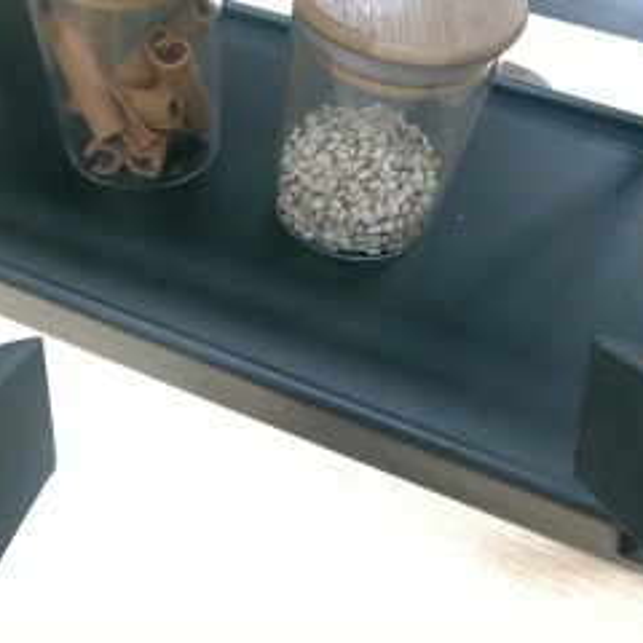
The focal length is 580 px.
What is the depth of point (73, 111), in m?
0.211
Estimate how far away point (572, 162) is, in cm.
25.7
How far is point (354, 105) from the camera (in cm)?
16.9
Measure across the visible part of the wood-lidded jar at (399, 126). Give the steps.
True size ≈ 5.9 cm
Edges: (286, 117), (470, 132)
Size in pixels = √((470 - 286)² + (132 - 117)²) = 185 px
